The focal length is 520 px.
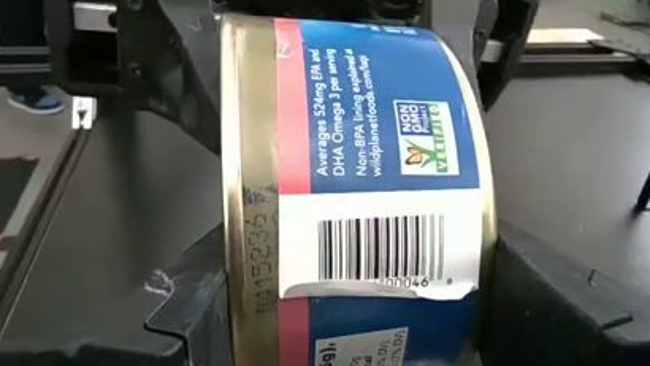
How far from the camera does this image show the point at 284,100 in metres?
0.085

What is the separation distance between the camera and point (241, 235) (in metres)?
0.080

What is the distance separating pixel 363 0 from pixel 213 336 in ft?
0.517

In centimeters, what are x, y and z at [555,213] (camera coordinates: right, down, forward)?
(19.9, 2.5, 45.1)

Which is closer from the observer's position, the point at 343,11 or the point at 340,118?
the point at 340,118

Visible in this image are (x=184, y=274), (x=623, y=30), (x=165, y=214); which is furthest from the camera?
(x=623, y=30)

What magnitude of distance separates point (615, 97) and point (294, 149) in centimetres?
70.0

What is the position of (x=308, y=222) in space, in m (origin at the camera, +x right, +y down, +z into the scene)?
(-0.003, 0.006, 0.080)

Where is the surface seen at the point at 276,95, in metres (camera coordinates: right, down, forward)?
(-0.008, -0.014, 0.085)

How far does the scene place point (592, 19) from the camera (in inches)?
136.17

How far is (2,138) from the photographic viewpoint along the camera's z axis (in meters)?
0.517

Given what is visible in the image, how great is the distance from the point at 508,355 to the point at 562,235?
1.251ft

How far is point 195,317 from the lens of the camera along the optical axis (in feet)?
0.211

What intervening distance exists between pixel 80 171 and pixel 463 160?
45.8 centimetres

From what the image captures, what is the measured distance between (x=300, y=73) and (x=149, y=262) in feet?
1.067

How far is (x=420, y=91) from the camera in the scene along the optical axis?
90 millimetres

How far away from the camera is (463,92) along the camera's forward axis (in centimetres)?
9.3

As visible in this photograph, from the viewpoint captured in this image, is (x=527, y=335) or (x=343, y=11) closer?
(x=527, y=335)

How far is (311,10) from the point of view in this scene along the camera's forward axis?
7.63 inches

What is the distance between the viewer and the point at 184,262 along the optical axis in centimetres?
8.0

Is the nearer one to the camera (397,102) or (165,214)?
(397,102)

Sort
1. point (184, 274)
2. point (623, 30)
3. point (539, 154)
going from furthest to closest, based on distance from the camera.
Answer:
point (623, 30)
point (539, 154)
point (184, 274)

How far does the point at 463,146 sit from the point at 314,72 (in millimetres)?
28
